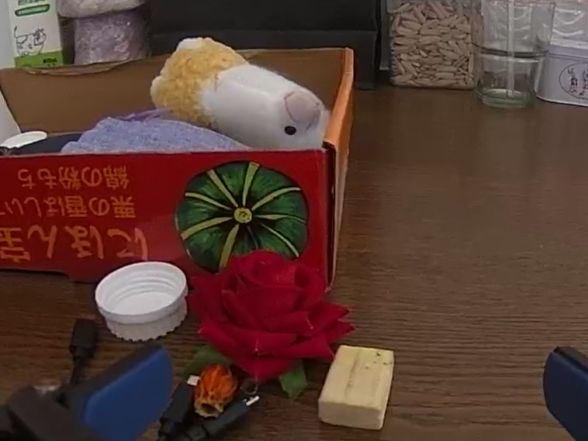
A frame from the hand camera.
Judging by the image, how wide do you think the small beige block is, in cm?
approximately 2 cm
Is the plush toy or is the small beige block the farther one from the camera?
the plush toy
